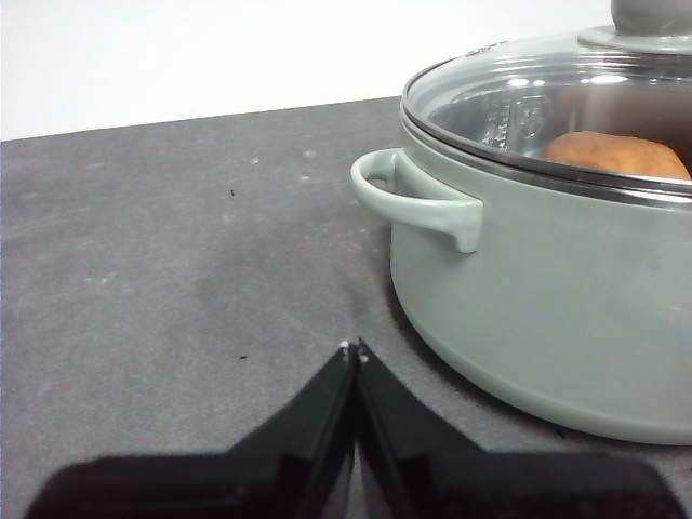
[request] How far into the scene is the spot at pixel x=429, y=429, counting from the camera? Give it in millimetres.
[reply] Approx. 86 mm
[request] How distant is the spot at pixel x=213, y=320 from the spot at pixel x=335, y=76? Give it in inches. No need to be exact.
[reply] Approx. 21 in
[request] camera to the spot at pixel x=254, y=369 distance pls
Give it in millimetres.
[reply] Approx. 298 mm
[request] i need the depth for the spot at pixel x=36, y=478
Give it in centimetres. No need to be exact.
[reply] Approx. 24 cm
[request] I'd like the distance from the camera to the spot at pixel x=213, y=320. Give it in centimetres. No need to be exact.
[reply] Approx. 34 cm
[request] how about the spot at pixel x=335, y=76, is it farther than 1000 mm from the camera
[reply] No
